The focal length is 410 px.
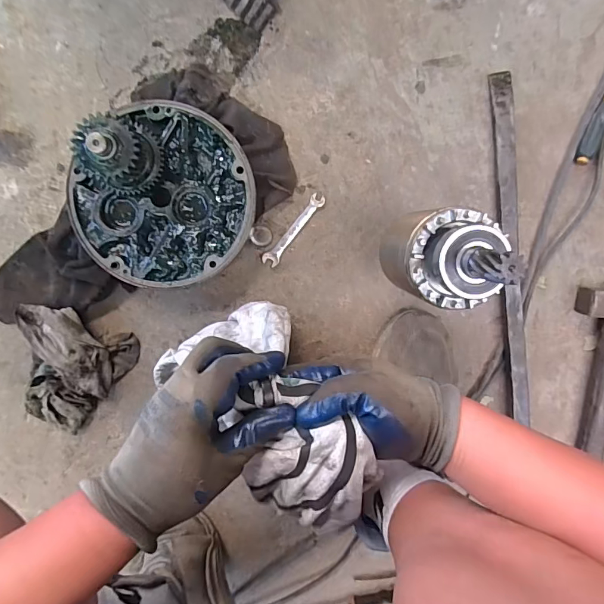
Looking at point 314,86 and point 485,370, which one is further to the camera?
point 485,370

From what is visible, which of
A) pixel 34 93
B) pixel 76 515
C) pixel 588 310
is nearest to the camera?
pixel 76 515

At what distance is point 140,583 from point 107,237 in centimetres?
39.7

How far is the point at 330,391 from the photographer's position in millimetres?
314

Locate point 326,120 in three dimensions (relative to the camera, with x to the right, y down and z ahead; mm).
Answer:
(32, -235, 529)

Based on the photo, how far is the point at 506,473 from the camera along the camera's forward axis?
0.32m

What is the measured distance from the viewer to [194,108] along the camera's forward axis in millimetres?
483

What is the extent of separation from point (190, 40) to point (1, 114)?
0.831 feet

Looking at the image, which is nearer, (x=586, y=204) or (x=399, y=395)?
(x=399, y=395)

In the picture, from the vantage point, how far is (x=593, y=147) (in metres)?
0.53

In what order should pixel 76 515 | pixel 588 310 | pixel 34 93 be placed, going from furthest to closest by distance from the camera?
1. pixel 588 310
2. pixel 34 93
3. pixel 76 515

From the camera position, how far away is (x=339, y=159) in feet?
1.77

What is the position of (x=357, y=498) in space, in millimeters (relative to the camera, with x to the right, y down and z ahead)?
(45, 156, 337)

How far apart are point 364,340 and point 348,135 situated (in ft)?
0.91

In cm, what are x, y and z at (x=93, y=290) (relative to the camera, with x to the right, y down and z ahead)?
(-26.4, -1.5, 52.4)

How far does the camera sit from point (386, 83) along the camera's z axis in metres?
0.53

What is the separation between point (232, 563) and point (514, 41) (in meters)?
0.82

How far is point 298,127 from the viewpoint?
0.53m

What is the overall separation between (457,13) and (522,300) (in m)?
0.38

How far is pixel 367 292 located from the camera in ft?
1.87

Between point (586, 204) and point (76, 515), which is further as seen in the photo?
point (586, 204)

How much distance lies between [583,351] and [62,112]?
0.78m

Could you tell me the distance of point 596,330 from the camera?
59.3 cm
